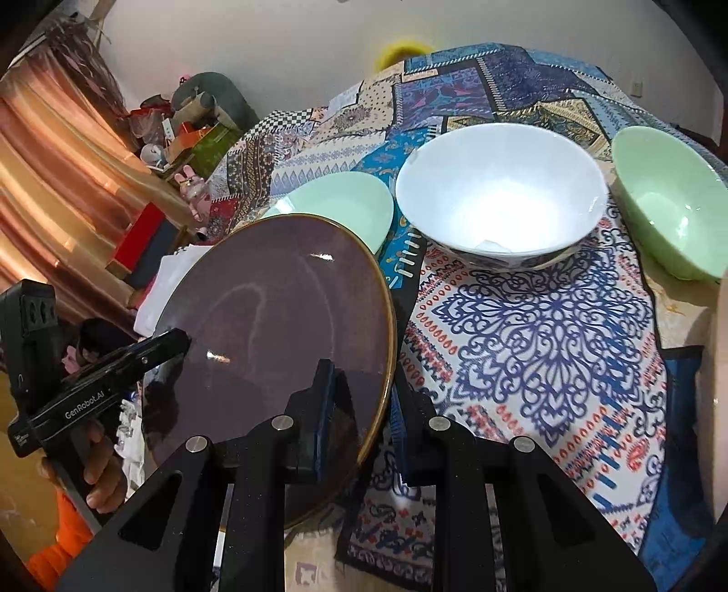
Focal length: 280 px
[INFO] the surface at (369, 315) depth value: 12.4 centimeters
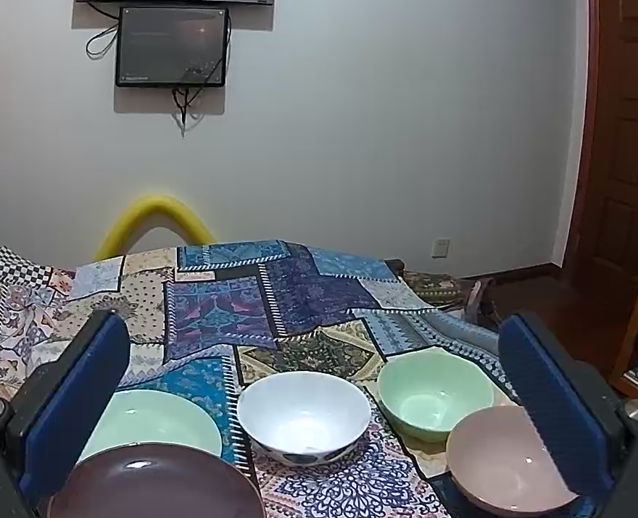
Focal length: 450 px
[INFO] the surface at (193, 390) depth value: 56.2 centimeters
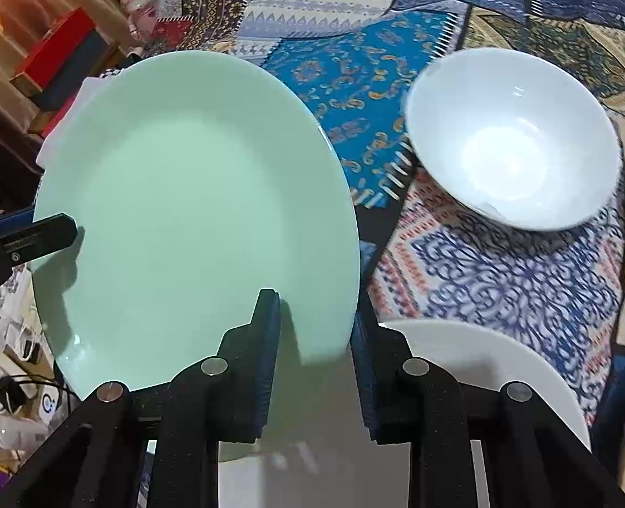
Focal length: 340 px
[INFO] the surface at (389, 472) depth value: 15.6 centimeters
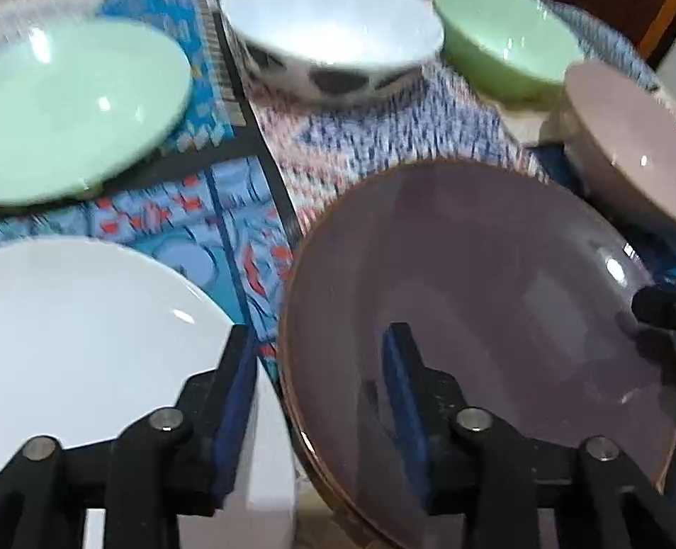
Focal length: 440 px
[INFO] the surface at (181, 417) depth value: 8.0 centimeters
